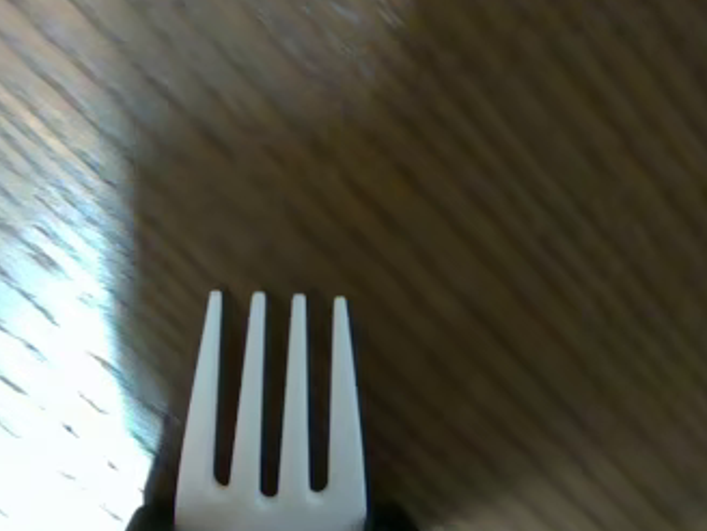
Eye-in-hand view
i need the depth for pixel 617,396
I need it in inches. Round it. approx. 4 inches
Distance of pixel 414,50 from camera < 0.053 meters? no
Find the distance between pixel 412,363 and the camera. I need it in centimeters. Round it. approx. 9 centimeters
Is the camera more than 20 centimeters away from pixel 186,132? no
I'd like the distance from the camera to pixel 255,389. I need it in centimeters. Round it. approx. 9 centimeters
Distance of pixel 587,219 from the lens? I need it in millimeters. approx. 89 millimeters
